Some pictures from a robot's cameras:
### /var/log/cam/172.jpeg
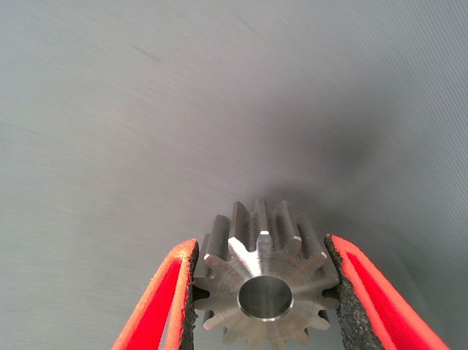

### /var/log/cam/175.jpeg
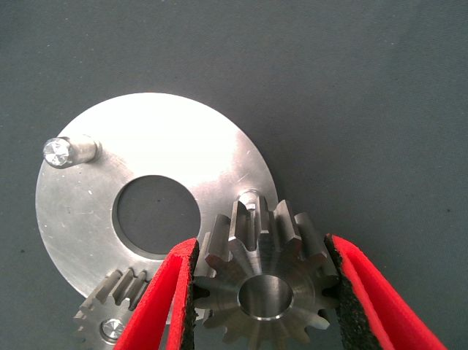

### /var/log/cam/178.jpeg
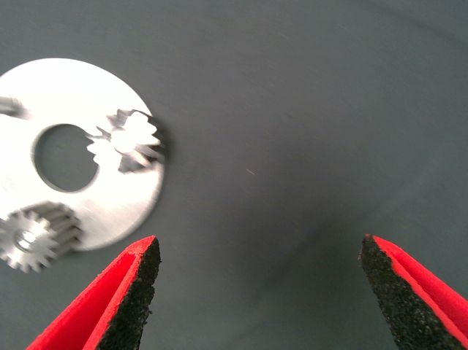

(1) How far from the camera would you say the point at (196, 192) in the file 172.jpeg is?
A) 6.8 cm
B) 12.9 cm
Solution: B
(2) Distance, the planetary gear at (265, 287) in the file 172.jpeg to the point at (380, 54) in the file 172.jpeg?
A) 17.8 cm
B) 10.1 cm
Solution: B
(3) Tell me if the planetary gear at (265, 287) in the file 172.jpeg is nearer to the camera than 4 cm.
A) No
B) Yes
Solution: A
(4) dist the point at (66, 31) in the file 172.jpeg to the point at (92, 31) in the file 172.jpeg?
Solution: 1.1 cm.
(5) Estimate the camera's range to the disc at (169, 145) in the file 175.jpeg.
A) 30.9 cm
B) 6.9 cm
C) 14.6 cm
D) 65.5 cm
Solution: C
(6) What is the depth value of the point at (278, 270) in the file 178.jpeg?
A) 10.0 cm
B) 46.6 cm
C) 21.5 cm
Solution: C
